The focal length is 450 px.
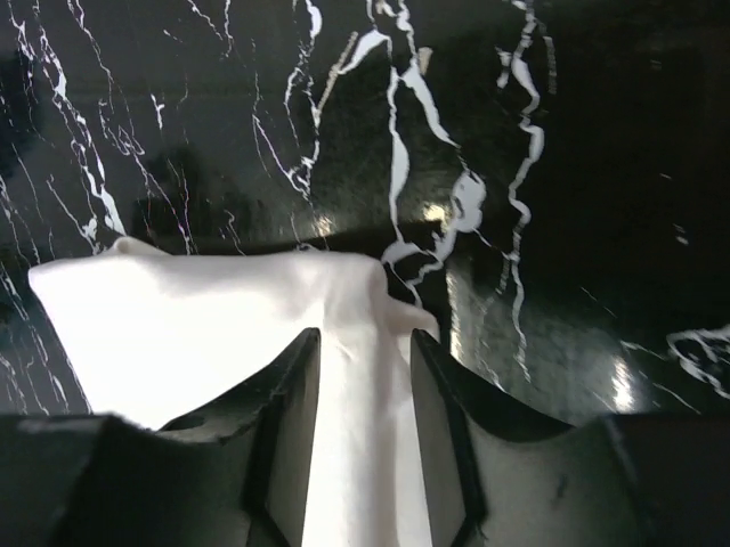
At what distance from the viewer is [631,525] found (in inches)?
1.25

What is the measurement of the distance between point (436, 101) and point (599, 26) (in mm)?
50

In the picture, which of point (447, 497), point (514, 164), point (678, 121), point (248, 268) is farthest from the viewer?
point (248, 268)

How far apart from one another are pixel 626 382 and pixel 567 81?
99 mm

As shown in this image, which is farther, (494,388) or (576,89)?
(576,89)

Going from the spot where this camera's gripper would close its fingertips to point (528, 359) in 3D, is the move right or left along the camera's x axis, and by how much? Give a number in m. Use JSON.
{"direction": "right", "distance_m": 0.060}

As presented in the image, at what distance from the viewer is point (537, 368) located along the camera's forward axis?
163 millimetres

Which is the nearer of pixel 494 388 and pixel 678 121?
pixel 494 388

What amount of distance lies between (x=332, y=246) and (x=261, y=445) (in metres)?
0.128

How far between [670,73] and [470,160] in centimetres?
5.8

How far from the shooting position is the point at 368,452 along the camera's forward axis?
170 millimetres

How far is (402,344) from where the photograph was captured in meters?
0.174

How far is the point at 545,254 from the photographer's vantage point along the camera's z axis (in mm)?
148

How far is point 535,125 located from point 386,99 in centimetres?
5.2

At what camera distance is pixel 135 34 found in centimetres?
20.6

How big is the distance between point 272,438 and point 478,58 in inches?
4.87

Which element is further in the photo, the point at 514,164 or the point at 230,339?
the point at 230,339

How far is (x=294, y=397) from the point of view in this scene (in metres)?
0.096

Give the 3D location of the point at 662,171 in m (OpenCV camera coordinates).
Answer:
(0.082, -0.030, 0.124)

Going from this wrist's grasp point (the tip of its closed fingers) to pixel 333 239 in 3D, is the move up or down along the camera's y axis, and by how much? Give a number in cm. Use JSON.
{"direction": "up", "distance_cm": 3.6}

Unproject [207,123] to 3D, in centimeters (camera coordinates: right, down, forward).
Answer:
(-7.4, -7.1, 20.3)

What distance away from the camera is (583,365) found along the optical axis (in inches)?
6.07

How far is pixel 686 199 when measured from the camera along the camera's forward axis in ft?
0.404

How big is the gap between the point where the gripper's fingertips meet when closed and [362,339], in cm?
1.3

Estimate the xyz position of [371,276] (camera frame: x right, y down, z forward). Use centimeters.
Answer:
(0.1, -0.1, 16.2)

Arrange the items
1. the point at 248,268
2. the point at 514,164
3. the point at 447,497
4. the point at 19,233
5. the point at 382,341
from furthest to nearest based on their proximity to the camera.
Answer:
the point at 19,233
the point at 248,268
the point at 382,341
the point at 514,164
the point at 447,497

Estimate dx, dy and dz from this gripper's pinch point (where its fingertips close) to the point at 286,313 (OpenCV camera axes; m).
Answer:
(-0.031, -0.005, 0.027)
